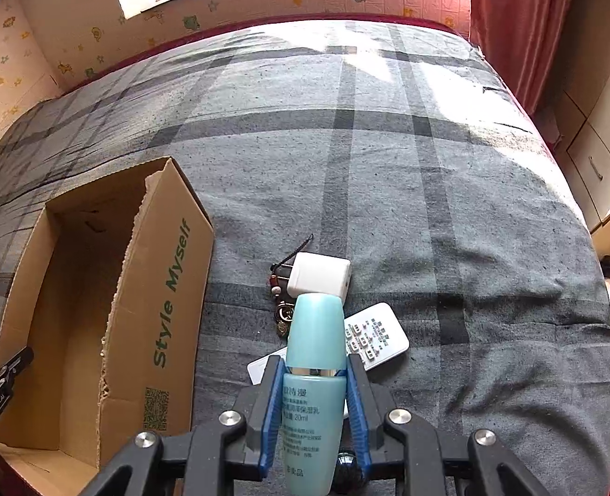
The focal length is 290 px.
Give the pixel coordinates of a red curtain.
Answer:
(515, 23)

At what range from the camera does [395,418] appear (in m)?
0.07

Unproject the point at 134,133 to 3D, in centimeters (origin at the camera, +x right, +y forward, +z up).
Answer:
(-34.6, 48.0, 24.8)

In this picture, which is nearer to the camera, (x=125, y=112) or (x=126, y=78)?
(x=125, y=112)

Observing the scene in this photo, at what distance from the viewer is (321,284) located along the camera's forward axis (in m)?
0.25

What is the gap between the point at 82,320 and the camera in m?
0.27

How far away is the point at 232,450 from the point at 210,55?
83.7 cm

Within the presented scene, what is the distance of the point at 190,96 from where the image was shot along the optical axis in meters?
0.51

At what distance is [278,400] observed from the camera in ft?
0.31

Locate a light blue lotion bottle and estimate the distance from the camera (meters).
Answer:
(315, 386), 0.095 meters

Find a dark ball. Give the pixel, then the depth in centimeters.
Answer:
(349, 472), 15.2 centimeters

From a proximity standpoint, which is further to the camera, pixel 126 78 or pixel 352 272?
pixel 126 78

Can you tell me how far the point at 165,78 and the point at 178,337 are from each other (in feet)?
2.32

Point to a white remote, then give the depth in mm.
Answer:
(378,334), 222 mm

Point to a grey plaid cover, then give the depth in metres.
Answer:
(413, 176), 0.325 metres

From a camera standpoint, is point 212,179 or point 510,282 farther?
point 212,179

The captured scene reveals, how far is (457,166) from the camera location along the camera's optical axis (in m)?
0.33

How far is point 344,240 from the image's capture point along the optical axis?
290 mm

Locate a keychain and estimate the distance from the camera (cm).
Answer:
[283,311], 26.3 cm

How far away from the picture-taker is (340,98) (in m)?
0.43

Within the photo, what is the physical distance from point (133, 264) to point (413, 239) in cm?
25.2

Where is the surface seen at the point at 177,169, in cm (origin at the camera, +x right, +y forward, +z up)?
(-11.1, 22.8, 7.2)

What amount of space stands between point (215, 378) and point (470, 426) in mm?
232
